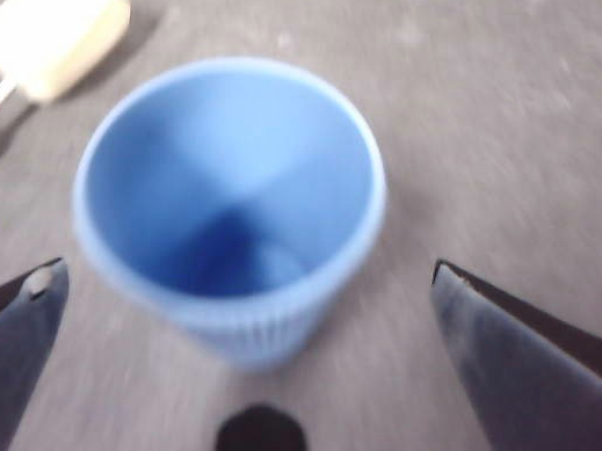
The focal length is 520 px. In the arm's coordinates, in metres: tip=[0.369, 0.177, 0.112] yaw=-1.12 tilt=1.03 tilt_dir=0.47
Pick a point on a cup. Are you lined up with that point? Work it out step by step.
Cup: pixel (231, 209)
Spot straight below the gripper: (256, 367)
Gap right in the picture ≈ -0.009 m
Gap up in the picture ≈ 0.050 m
Picture right, in the arm's axes = (cos(yaw), sin(yaw)) = (cos(-1.12), sin(-1.12)) = (0.436, -0.900)
Picture up, in the arm's axes = (-sin(yaw), cos(yaw)) = (0.900, 0.436)
Move = gap right × picture right + gap up × picture up = -0.009 × (0.436, -0.900) + 0.050 × (0.900, 0.436) = (0.041, 0.030) m
Goal = tip + move = (0.369, 0.177) + (0.041, 0.030) = (0.410, 0.207) m
Distance to move = √(0.041² + 0.030²) = 0.051 m
Lined up (within 0.02 m)? 0.051 ≥ 0.02, so no
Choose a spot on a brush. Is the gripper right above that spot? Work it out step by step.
Brush: pixel (56, 24)
Spot straight below the gripper: (256, 367)
Gap right in the picture ≈ -0.101 m
Gap up in the picture ≈ 0.161 m
Picture right, in the arm's axes = (cos(yaw), sin(yaw)) = (cos(-1.12), sin(-1.12)) = (0.436, -0.900)
Picture up, in the arm's axes = (-sin(yaw), cos(yaw)) = (0.900, 0.436)
Move = gap right × picture right + gap up × picture up = -0.101 × (0.436, -0.900) + 0.161 × (0.900, 0.436) = (0.101, 0.161) m
Goal = tip + move = (0.369, 0.177) + (0.101, 0.161) = (0.470, 0.338) m
Distance to move = √(0.101² + 0.161²) = 0.190 m
Lined up (within 0.02 m)? 0.190 ≥ 0.02, so no
